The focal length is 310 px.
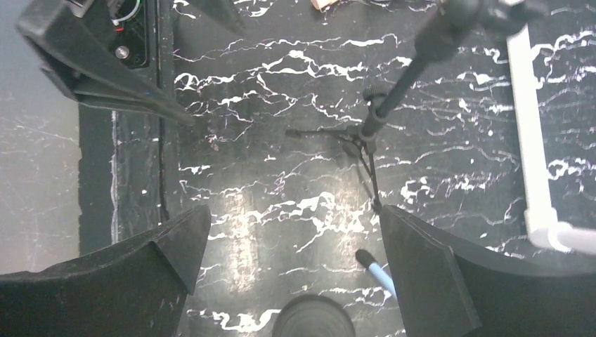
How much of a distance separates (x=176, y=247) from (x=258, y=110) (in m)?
0.353

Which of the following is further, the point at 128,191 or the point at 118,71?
the point at 128,191

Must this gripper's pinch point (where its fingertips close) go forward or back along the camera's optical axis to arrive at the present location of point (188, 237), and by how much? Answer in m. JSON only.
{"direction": "back", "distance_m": 0.030}

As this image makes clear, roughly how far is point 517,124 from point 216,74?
0.434 meters

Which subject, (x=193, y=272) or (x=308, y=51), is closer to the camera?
(x=193, y=272)

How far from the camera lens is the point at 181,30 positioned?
1.515 feet

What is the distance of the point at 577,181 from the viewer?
0.414m

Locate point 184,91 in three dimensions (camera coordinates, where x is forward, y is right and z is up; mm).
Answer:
(450, -169, 119)

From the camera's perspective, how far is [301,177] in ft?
1.406

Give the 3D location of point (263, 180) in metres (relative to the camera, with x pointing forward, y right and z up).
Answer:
(0.430, -0.049, -0.013)

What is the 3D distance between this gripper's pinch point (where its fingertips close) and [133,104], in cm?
16.0

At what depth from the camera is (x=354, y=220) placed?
16.50 inches

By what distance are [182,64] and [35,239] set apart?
1.076 feet

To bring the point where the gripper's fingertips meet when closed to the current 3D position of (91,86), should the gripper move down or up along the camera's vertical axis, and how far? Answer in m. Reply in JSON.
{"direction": "up", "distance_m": 0.076}

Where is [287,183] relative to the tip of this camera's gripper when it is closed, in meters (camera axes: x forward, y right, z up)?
(0.279, -0.013, 0.002)

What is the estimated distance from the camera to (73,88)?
19.8 cm

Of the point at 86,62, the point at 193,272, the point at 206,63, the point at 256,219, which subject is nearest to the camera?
the point at 193,272

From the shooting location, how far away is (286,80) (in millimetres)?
446

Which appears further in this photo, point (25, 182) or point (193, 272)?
point (25, 182)

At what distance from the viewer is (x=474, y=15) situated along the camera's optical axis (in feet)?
0.402

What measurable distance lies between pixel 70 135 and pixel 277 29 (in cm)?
34.6

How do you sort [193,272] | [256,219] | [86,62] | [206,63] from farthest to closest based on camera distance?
[206,63]
[256,219]
[86,62]
[193,272]

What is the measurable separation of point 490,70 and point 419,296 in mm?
451

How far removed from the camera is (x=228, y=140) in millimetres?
438

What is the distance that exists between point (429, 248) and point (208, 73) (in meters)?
0.433

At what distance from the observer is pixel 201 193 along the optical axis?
43.1 cm

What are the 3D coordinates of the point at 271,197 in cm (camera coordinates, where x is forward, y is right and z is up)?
(42.7, -3.8, -3.6)
